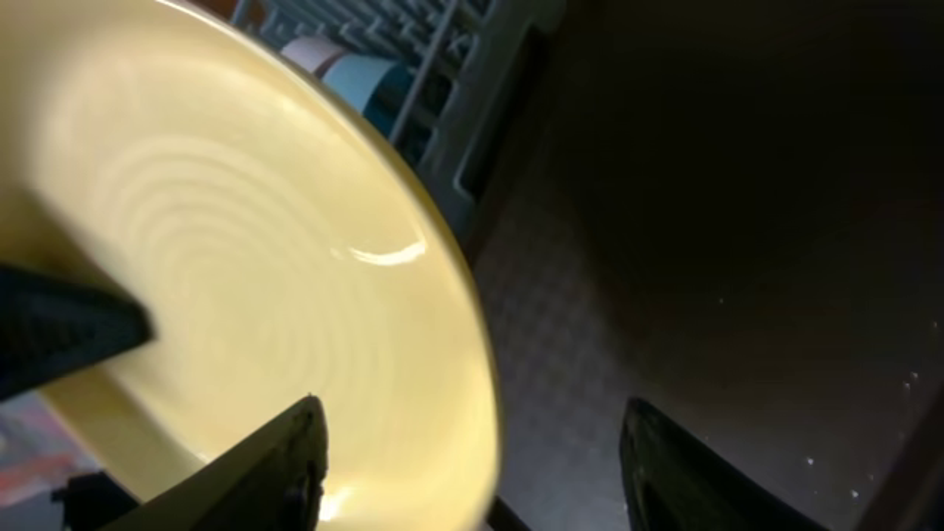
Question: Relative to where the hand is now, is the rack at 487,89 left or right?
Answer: right

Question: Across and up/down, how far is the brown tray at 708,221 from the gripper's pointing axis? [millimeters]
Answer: right by 142; down by 24

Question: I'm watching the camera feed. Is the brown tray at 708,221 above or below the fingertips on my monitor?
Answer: above

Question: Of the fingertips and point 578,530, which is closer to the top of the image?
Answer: the fingertips

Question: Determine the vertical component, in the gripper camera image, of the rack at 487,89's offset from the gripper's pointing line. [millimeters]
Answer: up by 39

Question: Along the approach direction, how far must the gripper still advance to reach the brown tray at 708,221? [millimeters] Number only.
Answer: 197

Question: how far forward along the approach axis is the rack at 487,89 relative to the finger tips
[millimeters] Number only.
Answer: 331

